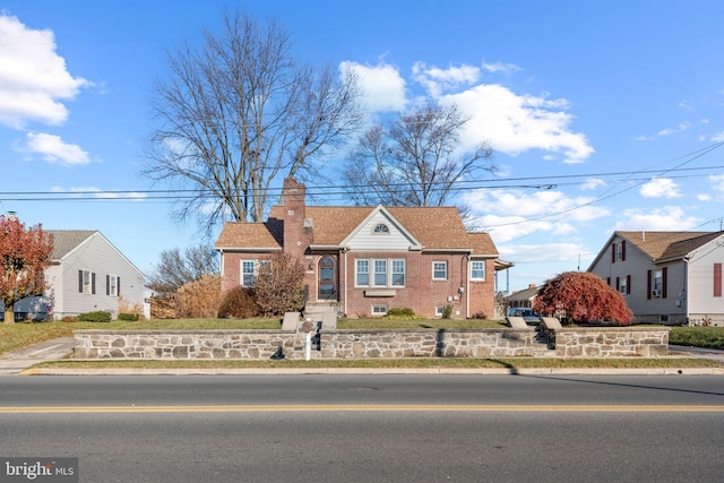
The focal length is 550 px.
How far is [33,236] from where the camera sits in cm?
2506

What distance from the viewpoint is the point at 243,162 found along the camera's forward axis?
4150 centimetres

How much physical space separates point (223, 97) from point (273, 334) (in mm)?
28905

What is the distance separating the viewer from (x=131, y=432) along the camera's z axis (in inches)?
295

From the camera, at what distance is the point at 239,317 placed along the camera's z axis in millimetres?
25641

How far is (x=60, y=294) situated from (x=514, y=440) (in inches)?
1198

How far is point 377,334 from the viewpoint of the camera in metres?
16.6

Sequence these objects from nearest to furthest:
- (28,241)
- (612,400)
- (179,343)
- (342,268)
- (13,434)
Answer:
(13,434)
(612,400)
(179,343)
(28,241)
(342,268)

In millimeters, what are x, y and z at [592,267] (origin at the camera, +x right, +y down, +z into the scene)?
(19858, 2244, 47625)

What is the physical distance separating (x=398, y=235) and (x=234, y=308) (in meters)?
10.0

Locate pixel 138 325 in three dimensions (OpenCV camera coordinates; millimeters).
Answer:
(-8435, 3160, 20844)

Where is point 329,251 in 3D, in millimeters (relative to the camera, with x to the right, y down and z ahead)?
(-1813, 573, 31047)

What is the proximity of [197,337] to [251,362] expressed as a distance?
82.6 inches

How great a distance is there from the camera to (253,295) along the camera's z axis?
26734 millimetres

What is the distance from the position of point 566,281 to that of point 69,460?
1684 centimetres

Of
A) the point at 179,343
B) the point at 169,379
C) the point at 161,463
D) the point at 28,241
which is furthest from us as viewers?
the point at 28,241

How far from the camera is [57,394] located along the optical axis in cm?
1077

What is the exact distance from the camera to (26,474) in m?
5.88

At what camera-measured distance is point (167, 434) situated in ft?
24.1

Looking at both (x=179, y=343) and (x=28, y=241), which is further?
(x=28, y=241)

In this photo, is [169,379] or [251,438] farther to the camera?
[169,379]

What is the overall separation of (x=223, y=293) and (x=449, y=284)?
12.4m

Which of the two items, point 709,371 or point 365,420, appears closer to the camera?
point 365,420
